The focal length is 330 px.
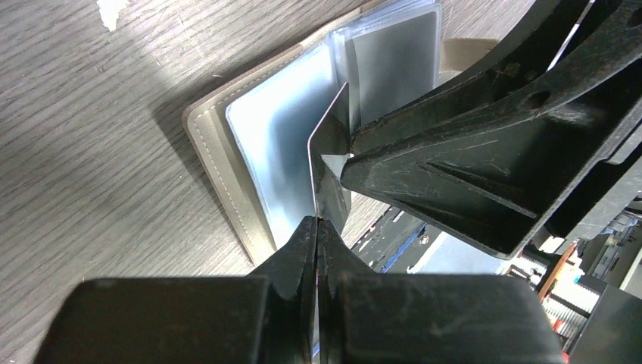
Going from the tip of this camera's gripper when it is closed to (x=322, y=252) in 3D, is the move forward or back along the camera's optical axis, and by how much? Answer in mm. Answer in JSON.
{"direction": "back", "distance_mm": 50}

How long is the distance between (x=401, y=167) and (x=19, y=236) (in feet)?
0.465

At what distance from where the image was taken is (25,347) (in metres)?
0.115

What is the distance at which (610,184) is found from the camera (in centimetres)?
12.0

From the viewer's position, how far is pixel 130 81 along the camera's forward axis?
0.105m

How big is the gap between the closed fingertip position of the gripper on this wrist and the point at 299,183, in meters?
0.029

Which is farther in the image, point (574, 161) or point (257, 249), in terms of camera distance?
point (257, 249)

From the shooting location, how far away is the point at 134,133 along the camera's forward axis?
112 millimetres

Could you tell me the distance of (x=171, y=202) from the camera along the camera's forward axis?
0.131 metres

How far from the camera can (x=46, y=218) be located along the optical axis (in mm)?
104

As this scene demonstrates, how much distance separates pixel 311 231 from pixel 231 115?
0.055 meters

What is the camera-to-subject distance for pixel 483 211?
0.489 feet

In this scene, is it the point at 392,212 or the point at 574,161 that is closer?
the point at 574,161

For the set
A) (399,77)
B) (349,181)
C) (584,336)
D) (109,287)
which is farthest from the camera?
(584,336)

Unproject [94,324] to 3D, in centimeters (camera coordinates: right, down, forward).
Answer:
(-2.2, 1.3, 3.1)

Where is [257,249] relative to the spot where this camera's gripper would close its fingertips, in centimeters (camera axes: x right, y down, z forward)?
(-3.1, 1.7, 2.6)

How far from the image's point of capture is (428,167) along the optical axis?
0.146 meters

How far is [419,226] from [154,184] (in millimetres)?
241

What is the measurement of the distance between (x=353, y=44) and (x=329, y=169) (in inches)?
2.43

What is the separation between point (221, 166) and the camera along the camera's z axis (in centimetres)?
14.0

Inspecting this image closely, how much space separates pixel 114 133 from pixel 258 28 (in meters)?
0.065

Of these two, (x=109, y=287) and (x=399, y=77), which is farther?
(x=399, y=77)

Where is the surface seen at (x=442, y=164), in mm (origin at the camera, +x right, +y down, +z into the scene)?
(54, -9, 145)

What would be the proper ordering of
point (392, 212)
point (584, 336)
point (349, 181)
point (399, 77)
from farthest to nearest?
point (584, 336)
point (392, 212)
point (399, 77)
point (349, 181)

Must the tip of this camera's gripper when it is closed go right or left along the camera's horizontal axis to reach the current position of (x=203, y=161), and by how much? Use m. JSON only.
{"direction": "left", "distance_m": 0.046}

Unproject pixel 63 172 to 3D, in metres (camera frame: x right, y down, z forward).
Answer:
(-0.081, -0.004, 0.102)

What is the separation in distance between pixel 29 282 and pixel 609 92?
0.670 feet
